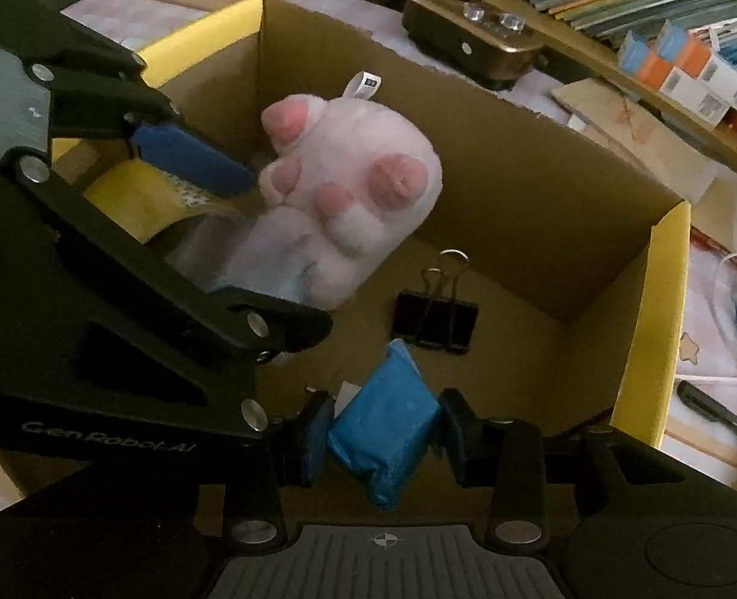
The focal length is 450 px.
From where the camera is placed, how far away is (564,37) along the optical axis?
1.371ft

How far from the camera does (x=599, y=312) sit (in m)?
0.198

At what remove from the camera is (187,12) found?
0.396 metres

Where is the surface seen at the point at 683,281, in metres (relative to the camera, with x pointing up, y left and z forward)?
(0.006, -0.110, 0.130)

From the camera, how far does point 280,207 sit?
0.632ft

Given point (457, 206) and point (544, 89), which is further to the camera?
point (544, 89)

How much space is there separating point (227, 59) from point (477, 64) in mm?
254

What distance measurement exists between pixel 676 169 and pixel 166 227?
45.0 centimetres

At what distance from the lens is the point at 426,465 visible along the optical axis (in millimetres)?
201

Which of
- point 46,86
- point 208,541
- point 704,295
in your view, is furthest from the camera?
point 704,295

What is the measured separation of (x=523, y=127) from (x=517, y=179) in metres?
0.027

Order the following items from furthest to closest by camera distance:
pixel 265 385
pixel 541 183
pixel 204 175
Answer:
pixel 265 385 > pixel 541 183 > pixel 204 175

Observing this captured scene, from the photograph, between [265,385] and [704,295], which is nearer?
[265,385]

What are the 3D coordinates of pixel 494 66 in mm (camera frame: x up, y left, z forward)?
(210, -112, 356)

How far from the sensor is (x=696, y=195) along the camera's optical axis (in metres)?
0.351

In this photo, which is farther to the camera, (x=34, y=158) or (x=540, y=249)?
(x=540, y=249)

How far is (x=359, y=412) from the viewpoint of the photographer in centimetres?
12.4

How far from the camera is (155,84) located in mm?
171

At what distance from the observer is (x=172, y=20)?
38.4cm

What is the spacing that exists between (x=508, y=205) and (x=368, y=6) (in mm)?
386

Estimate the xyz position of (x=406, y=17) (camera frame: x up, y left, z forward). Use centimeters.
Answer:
(28.2, -3.6, 38.7)

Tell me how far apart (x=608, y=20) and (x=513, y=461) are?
55.8 centimetres

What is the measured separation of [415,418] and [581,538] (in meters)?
0.071
